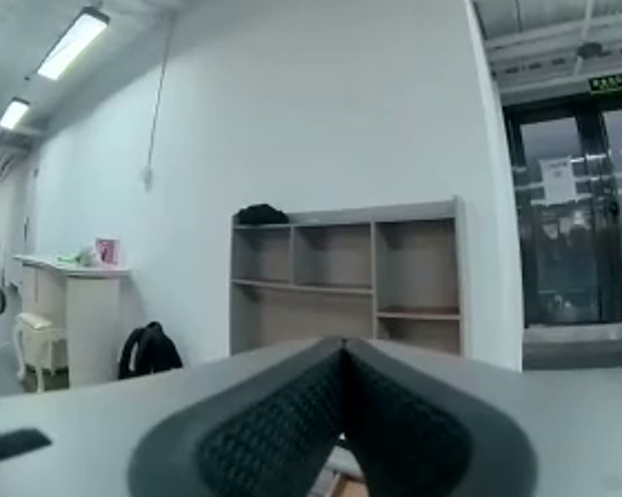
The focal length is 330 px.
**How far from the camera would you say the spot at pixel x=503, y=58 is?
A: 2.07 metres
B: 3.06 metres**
A

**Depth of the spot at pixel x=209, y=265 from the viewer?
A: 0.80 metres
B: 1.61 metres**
B

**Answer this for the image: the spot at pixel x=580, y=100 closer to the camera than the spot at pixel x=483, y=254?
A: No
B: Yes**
A

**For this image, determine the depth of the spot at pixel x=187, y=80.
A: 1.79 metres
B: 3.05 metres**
A

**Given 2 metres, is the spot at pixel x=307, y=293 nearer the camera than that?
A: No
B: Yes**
B

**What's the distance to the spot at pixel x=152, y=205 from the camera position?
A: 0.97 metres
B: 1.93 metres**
B

